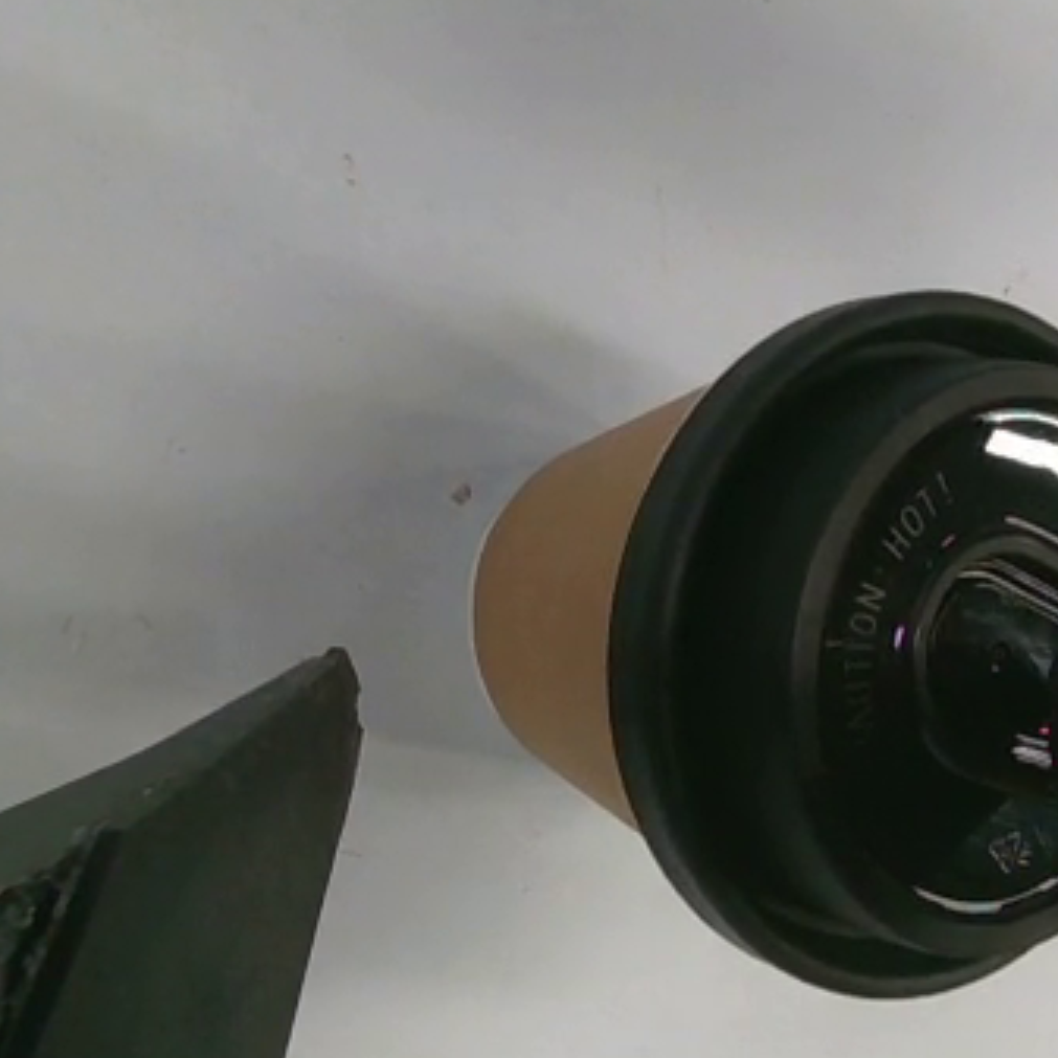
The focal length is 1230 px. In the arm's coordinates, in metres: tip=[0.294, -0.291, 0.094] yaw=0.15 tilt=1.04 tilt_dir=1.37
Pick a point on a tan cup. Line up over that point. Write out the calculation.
Tan cup: at (550, 560)
Going straight down, the gripper lands at: (695, 682)
Gap right in the picture ~ -0.005 m
Gap up in the picture ~ 0.016 m
Picture right, in the arm's axes = (cos(yaw), sin(yaw)) = (cos(0.15), sin(0.15)) = (0.989, 0.149)
Picture up, in the arm's axes = (-sin(yaw), cos(yaw)) = (-0.149, 0.989)
Move = gap right * picture right + gap up * picture up = -0.005 * (0.989, 0.149) + 0.016 * (-0.149, 0.989) = (-0.007, 0.015) m
Target = tip + move = (0.294, -0.291) + (-0.007, 0.015) = (0.287, -0.276) m
Distance to move = sqrt((-0.007)**2 + 0.015**2) = 0.017 m
Lined up before moving (within 0.02 m)? 0.017 < 0.02, so yes
